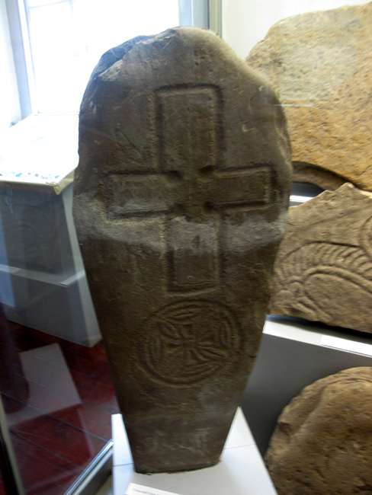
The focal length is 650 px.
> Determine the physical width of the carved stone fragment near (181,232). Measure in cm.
43.0 centimetres.
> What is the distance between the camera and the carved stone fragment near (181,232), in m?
1.375 metres.
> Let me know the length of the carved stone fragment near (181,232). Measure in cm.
93.0 centimetres.
